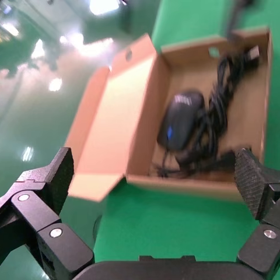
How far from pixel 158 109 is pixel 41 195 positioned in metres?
0.353

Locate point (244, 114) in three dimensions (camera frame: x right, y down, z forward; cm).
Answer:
(15.2, -3.7, 37.0)

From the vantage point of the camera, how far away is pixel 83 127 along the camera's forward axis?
0.545 metres

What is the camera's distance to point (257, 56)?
0.380 m

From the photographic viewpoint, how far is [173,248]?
1.151 ft

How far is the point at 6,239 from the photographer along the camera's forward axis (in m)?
0.099

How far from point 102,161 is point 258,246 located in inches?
16.24

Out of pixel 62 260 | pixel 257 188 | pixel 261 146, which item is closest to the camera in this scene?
pixel 62 260

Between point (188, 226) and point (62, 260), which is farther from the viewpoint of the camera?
point (188, 226)

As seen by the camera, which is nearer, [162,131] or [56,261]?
[56,261]

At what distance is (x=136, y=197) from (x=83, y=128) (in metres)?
0.214

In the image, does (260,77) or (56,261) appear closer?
(56,261)

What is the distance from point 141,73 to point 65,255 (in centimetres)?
45.3

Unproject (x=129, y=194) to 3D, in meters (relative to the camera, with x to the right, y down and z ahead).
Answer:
(-0.018, 0.090, 0.423)

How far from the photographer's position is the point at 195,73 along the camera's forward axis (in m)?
0.447

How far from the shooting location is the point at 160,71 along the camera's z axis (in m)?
0.465

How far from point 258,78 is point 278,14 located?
0.118 meters

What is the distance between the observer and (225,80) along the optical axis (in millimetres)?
398

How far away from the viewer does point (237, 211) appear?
1.069 feet

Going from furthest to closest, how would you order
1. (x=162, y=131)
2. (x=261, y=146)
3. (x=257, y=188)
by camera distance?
1. (x=162, y=131)
2. (x=261, y=146)
3. (x=257, y=188)

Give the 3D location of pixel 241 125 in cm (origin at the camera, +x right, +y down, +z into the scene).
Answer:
(14.6, -2.1, 36.5)

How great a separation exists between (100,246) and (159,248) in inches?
4.29

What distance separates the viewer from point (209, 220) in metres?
0.339
